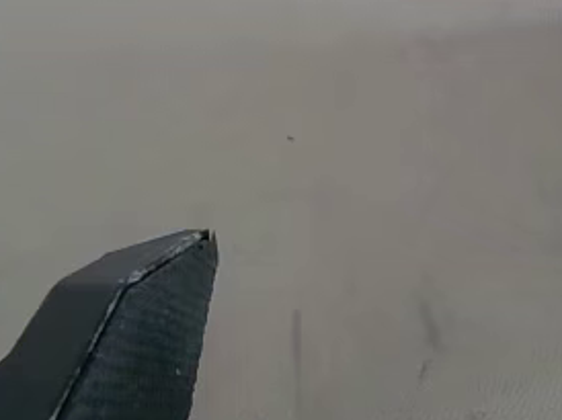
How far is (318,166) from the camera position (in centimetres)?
15.7

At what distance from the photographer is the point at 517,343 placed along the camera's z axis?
0.124m

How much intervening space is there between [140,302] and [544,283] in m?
0.076

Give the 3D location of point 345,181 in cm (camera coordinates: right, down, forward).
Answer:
(1.2, -0.5, 15.3)

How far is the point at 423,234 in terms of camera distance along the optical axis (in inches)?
5.57

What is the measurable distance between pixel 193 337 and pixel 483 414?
49 mm

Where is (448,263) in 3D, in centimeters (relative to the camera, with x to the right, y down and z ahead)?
(2.9, 0.9, 13.6)

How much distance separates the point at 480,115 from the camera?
159 mm

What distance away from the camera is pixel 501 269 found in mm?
134

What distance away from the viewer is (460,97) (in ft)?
0.538

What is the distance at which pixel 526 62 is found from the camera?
0.169m

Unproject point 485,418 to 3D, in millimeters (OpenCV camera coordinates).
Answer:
(30, 31, 117)

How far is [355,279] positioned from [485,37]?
0.072 m

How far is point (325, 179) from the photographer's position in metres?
0.154

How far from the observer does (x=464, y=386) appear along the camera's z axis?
0.121 m
